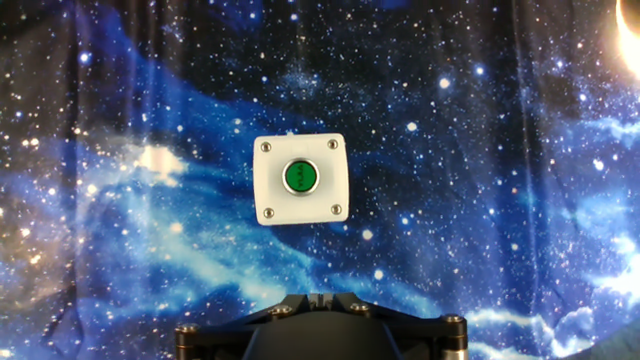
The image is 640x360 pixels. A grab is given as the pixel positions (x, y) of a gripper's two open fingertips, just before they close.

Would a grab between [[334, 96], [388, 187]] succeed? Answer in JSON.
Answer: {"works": false, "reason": "misses"}

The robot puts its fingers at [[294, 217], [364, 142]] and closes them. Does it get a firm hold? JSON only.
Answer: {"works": false, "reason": "finger_hits_object"}

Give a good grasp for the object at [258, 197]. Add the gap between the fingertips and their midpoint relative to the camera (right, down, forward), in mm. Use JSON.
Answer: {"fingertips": [[246, 183], [356, 178]], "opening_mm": 90, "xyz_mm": [-18, -4, 368]}

